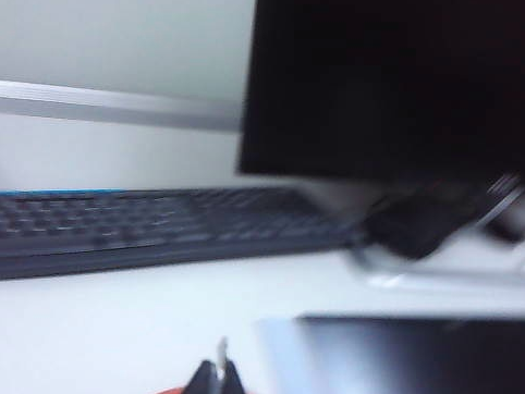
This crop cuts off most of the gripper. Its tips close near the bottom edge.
How far do the fingertips need to slide left or right to match up with the monitor at column 427, row 50? Give it in cm. 14.4 centimeters right.
Teleop check — nudging the hand 20 centimeters forward, would it still be short of the monitor at column 427, row 50? Yes.
